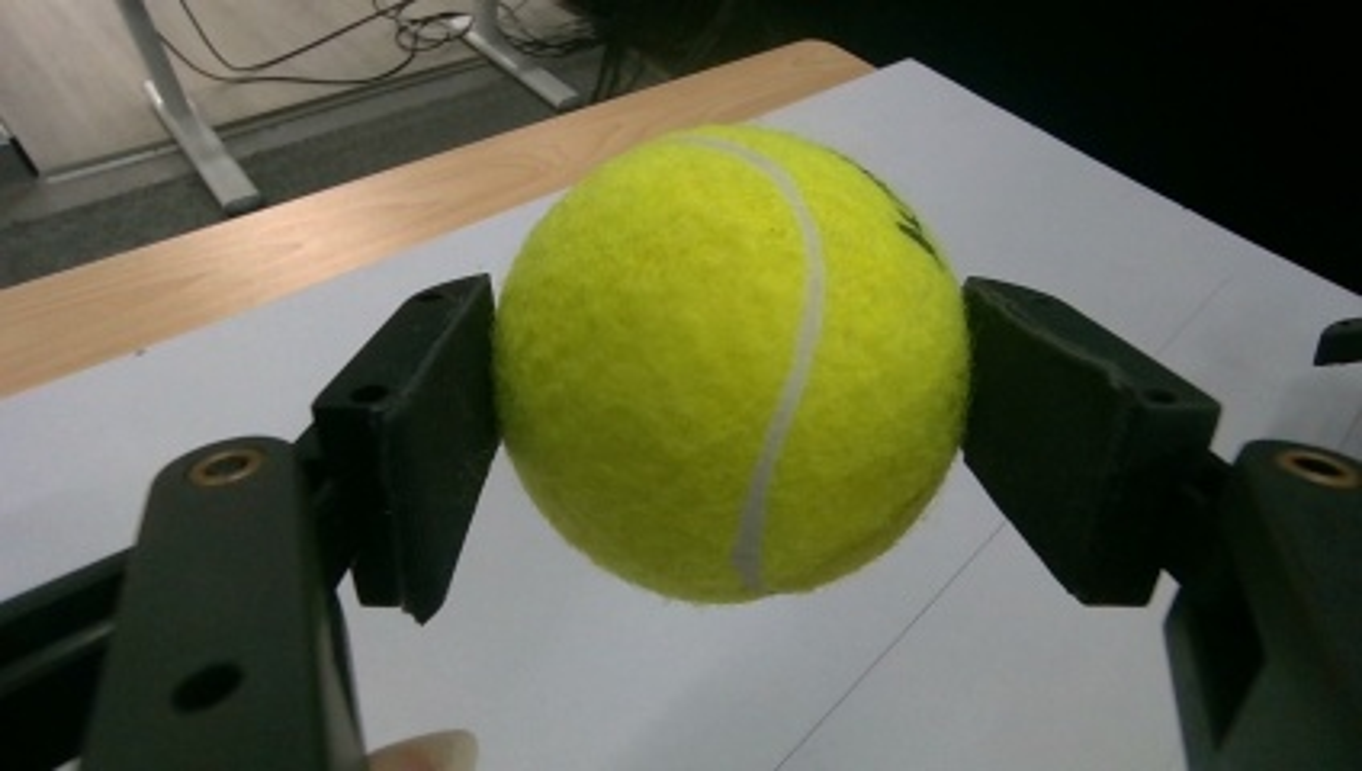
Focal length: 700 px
Please work out how wide the tennis ball is. [cm]
around 5.5 centimetres
